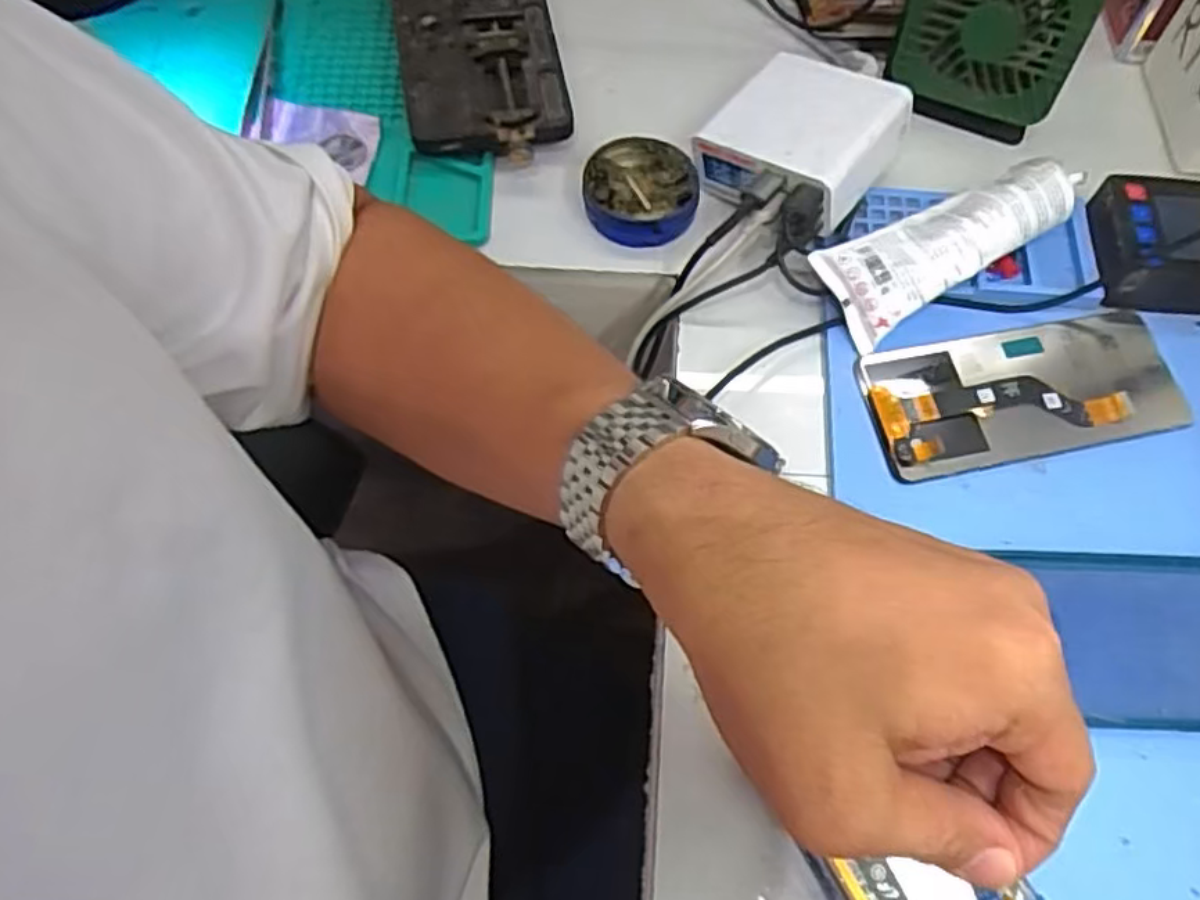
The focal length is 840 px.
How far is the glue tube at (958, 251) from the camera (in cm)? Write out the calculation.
Endpoints: (840, 305), (1082, 174)
Physical size ≈ 14.3 cm
Apparent size = √((1082 − 840)² + (305 − 174)²) = 275 px
Depth = focal length × physical size / apparent size = 840 × 14.3 / 275 = 43.7 cm
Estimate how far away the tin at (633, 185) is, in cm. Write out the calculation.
Endpoints: (581, 192), (700, 192)
Physical size ≈ 6.5 cm
Apparent size = 700 − 581 = 119 px
Depth = focal length × physical size / apparent size = 840 × 6.5 / 119 = 45.9 cm
